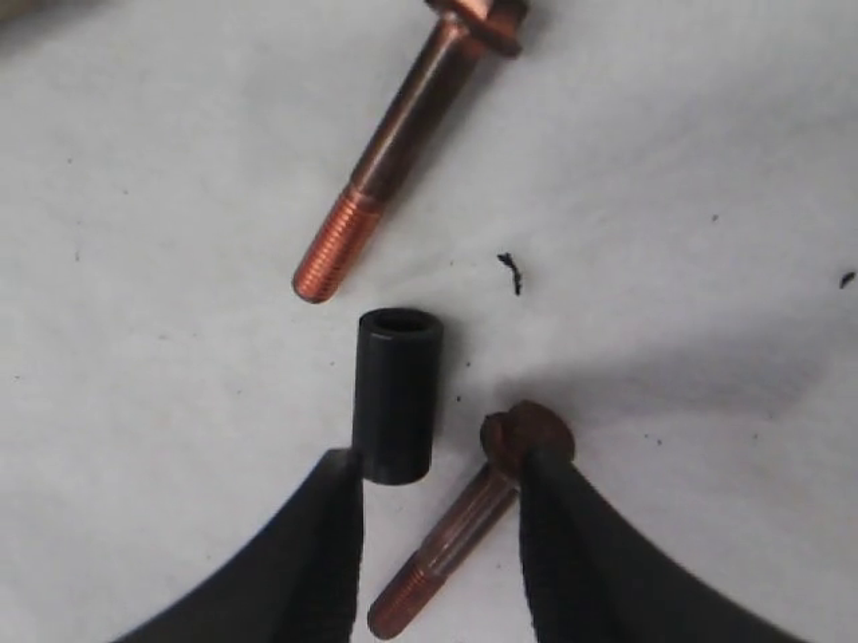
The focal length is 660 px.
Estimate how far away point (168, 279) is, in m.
0.16
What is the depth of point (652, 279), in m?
0.13
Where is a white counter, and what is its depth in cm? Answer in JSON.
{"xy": [697, 268], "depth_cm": 12.7}
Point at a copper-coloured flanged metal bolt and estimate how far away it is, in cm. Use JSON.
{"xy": [409, 149], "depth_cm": 12.6}
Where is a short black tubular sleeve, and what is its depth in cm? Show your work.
Location: (398, 394)
Edge pixels: (391, 485), (402, 309)
Size in pixels = √((402 - 391)² + (485 - 309)²) = 176 px
Actual size ≈ 3.8 cm
Distance from the camera = focal length × actual size / size in pixels = 660 × 3.8 / 176 = 14.2 cm
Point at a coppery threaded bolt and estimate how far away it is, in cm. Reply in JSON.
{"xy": [463, 537], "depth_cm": 14.8}
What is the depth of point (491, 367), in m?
0.14
